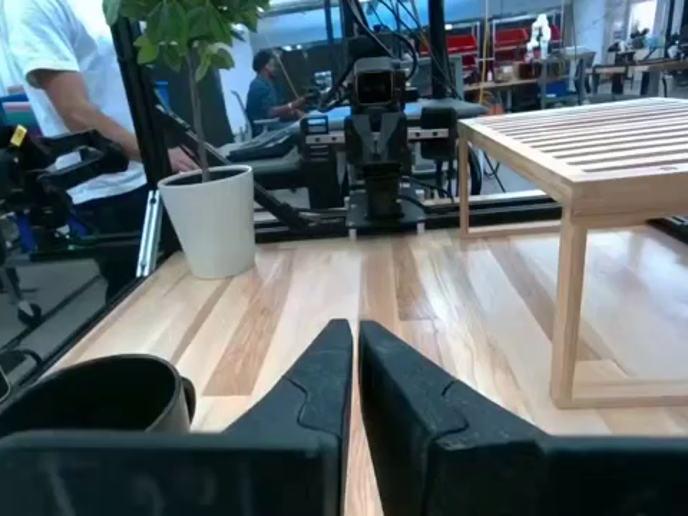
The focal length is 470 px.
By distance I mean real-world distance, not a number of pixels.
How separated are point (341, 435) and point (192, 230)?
59.4cm

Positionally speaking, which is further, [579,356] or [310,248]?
[310,248]

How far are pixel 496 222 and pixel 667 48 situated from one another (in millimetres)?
3913

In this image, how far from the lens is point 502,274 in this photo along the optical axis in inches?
22.41

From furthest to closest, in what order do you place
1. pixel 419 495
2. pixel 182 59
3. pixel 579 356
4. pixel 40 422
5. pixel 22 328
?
pixel 22 328 → pixel 182 59 → pixel 579 356 → pixel 40 422 → pixel 419 495

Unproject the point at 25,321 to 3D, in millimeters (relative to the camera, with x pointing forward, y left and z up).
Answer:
(2524, 1820, -364)

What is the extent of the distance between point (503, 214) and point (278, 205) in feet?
1.161

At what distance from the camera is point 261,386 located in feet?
1.318

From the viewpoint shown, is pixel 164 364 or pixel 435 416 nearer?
pixel 435 416

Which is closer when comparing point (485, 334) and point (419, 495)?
point (419, 495)

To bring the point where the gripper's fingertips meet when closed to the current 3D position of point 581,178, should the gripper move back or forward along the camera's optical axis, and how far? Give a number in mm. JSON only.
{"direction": "forward", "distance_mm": 183}

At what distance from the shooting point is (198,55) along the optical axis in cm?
61.5

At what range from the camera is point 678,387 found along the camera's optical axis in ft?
1.155

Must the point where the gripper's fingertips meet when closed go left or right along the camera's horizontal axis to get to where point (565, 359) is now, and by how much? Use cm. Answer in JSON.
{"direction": "right", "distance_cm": 15.3}

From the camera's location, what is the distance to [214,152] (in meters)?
0.728

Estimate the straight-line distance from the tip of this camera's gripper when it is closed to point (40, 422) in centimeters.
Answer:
26.0

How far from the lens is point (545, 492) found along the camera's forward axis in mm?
37

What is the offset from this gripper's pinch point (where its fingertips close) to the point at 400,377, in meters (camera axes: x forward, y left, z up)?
(-0.034, -0.006, 0.001)

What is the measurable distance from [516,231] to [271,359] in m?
0.435

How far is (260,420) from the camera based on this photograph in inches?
2.42

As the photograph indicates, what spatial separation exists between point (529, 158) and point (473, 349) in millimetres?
172

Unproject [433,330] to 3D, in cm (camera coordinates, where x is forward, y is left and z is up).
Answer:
(46.3, -8.7, -7.1)

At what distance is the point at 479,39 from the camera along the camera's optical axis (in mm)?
4221

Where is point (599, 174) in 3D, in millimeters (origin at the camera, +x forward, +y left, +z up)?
(298, -158, 52)

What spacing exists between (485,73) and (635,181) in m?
4.463

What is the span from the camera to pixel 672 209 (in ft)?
0.963

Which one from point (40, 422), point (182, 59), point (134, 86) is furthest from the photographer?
point (134, 86)
